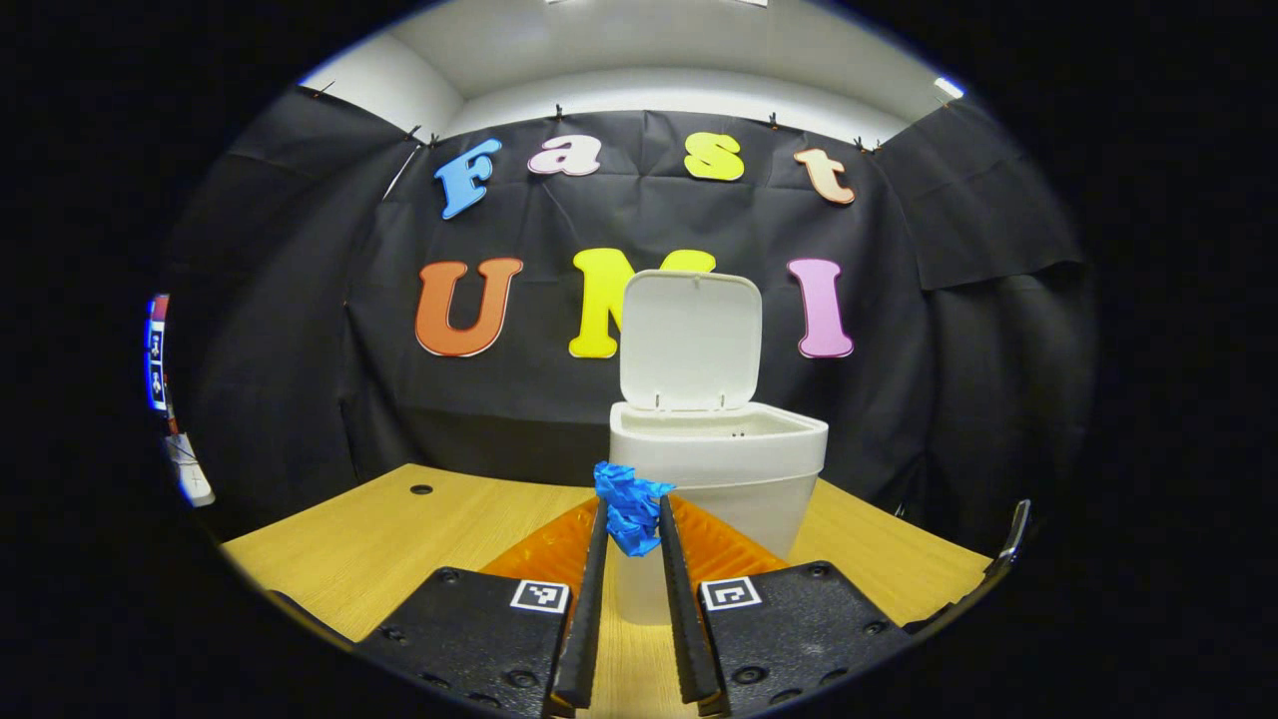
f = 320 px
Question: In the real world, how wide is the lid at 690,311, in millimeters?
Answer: About 177 mm.

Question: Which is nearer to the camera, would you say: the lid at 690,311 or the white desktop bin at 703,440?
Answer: The white desktop bin, I think.

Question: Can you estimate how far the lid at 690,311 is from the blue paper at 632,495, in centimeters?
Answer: Just about 28.7 cm.

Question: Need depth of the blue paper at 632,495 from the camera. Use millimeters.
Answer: About 142 mm from the camera.

